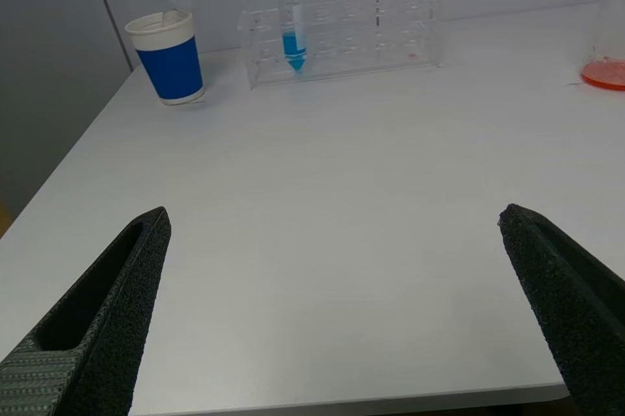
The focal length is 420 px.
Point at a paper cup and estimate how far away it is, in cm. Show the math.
Position in the image: (168, 54)
Edge pixels: (141, 63), (198, 53)
Apparent span = sqrt((198 - 141)**2 + (63 - 53)**2) = 58 px
Physical span ~ 6.6 cm
Depth = focal length * physical span / apparent span = 420 * 6.6 / 58 = 47.8 cm
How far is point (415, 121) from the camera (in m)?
0.412
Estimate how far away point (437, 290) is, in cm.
26.1
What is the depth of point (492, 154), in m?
0.355
